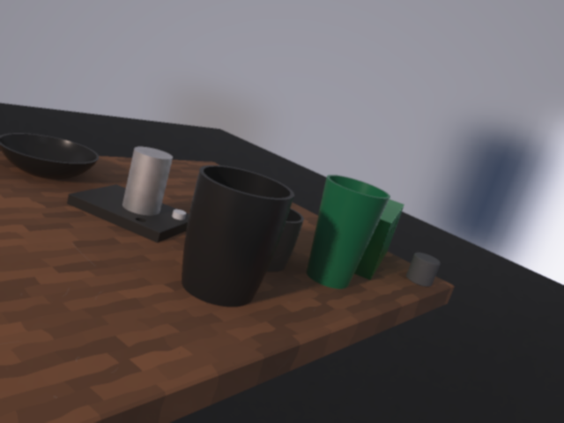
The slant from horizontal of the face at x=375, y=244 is 90°.
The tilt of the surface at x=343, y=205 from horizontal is 84°.
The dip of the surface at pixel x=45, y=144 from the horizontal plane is 57°.
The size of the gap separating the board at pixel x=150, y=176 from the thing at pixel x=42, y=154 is 0.036 meters.
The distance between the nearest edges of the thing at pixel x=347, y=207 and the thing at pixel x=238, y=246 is 0.075 meters.
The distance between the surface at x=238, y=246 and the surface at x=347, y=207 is 0.153 meters.
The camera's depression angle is 16°.
